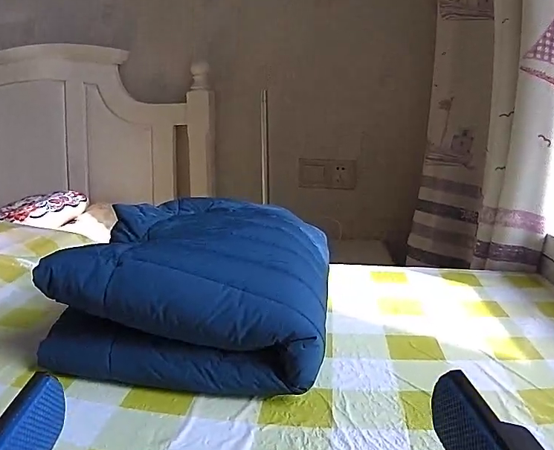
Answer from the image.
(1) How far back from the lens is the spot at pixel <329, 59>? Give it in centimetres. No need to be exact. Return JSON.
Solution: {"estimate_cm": 132}
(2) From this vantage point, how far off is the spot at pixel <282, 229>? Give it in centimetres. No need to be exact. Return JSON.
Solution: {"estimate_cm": 52}
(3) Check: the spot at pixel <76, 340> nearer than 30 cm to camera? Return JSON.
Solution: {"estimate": false}
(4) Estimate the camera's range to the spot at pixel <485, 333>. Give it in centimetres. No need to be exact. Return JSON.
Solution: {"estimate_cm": 46}
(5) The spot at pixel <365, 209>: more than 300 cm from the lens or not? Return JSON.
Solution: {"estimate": false}
